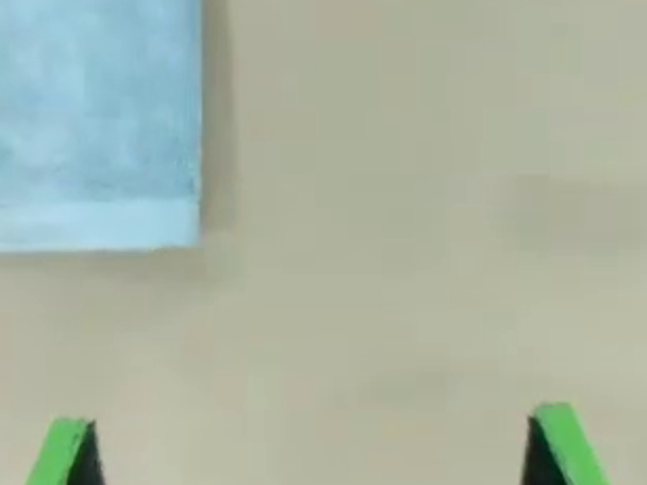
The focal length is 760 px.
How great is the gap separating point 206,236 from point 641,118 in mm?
200

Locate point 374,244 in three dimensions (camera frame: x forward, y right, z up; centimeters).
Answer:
(32.6, 2.2, -0.1)

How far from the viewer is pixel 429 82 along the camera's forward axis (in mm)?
314

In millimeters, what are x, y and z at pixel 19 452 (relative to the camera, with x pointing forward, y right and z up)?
(338, -145, -102)

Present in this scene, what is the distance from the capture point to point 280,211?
0.322 m

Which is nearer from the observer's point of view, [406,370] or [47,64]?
[47,64]

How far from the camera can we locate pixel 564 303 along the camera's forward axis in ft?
1.101

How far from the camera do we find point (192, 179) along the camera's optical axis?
0.317 meters

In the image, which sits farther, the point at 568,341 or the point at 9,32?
the point at 568,341

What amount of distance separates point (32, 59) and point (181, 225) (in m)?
0.097

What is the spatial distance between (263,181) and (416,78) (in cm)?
7.8

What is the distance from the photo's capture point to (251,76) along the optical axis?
31.0cm

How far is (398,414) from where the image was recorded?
1.123 ft

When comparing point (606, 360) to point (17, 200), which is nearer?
point (17, 200)

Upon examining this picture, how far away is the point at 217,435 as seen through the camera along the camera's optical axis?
0.340 metres

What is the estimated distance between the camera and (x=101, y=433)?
1.109 feet

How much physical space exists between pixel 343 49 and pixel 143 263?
12.5cm

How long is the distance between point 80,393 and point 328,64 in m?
0.184

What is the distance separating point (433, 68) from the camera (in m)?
0.313

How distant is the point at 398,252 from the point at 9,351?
0.182 meters

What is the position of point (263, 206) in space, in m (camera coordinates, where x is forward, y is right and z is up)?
(0.321, -0.025, 0.015)
